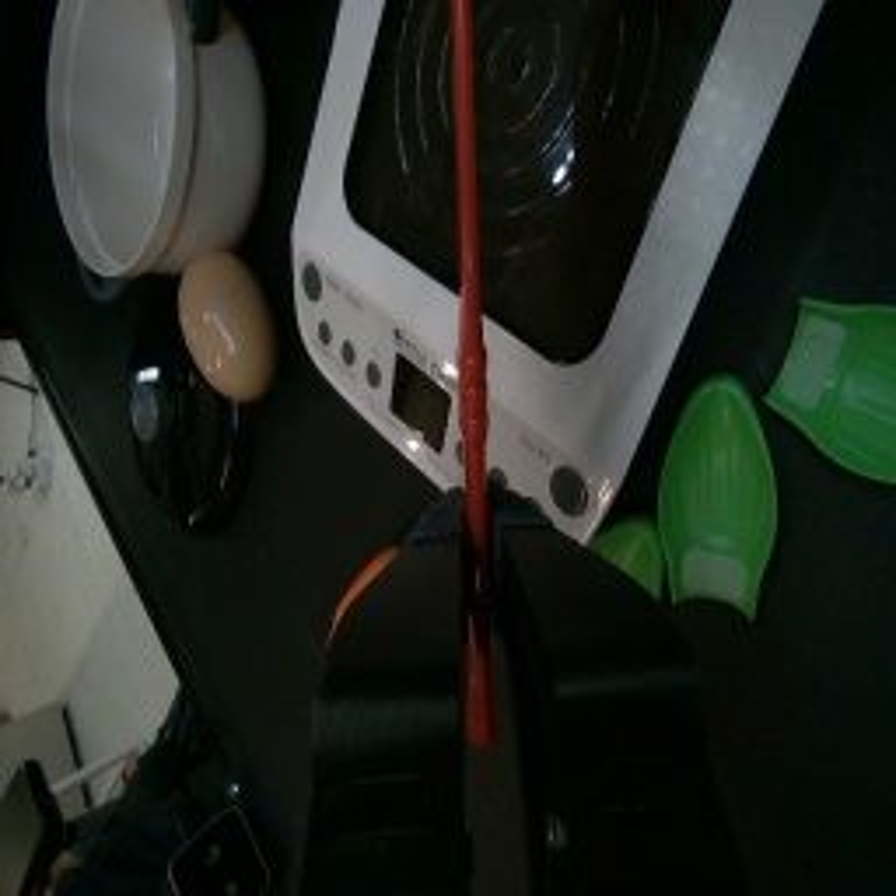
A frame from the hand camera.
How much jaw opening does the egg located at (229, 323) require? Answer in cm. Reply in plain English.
The span of the egg located at (229, 323) from edge to edge is 3.8 cm.
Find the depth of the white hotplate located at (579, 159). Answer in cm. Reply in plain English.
The image puts the white hotplate located at (579, 159) at a depth of 16.0 cm.
